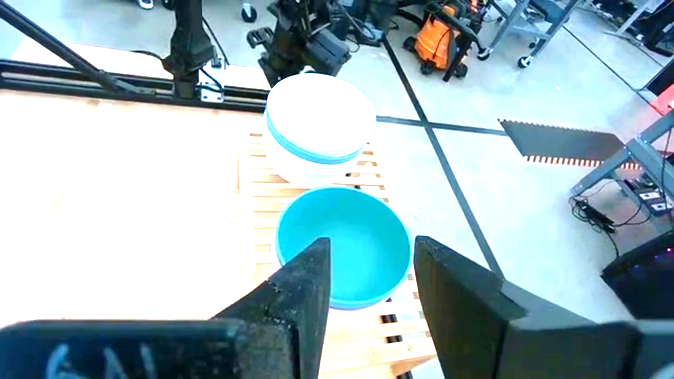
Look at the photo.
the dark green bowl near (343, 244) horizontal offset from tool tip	0.4 cm left
